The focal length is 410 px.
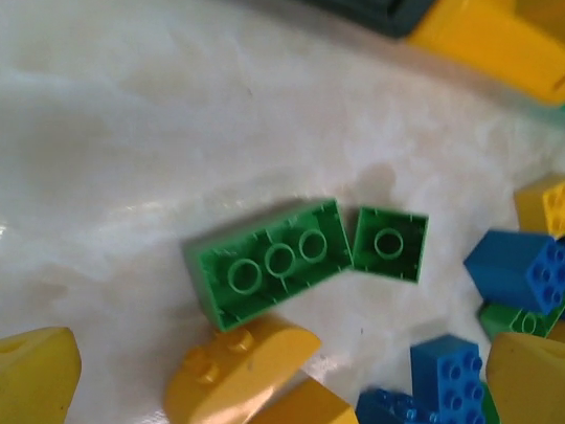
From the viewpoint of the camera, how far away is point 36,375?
3.15 inches

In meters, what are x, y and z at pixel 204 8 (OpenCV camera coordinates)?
(-0.032, -0.084, 0.168)

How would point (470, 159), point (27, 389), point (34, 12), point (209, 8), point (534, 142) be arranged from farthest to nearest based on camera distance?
point (534, 142), point (470, 159), point (209, 8), point (34, 12), point (27, 389)

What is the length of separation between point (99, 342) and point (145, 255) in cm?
3.6

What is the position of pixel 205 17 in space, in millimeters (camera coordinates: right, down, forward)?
(-32, -81, 168)

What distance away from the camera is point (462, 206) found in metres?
0.244

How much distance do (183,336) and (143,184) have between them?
0.064m

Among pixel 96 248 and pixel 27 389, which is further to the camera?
pixel 96 248

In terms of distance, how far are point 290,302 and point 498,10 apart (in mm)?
163

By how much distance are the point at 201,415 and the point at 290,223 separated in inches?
3.20

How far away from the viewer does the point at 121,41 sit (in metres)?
0.154

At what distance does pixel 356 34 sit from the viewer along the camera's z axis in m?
0.204

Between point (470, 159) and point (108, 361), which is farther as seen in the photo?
point (470, 159)

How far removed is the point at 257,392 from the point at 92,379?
0.062 metres

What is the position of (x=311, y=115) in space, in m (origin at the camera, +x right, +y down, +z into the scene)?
(0.014, -0.045, 0.194)

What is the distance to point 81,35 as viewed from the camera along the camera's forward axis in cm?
14.7

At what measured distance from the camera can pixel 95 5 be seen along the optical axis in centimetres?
14.9

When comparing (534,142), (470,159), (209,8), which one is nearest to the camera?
(209,8)

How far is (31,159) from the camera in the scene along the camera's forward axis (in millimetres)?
142

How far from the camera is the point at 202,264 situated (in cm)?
15.9

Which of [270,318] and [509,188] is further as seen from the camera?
[509,188]

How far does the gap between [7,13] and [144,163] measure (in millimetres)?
67

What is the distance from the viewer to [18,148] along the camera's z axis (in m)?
0.140
